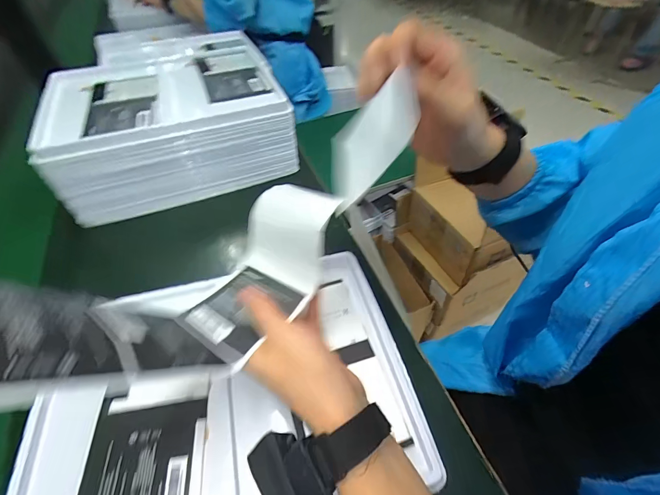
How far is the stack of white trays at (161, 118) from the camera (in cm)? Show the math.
Endpoints: (29, 163), (283, 92)
Real size: about 43.4 cm
Apparent size = sqrt((283 - 29)^2 + (163 - 92)^2) = 264 px
Focal length: about 330 px
Depth = focal length * real size / apparent size = 330 * 43.4 / 264 = 54.2 cm
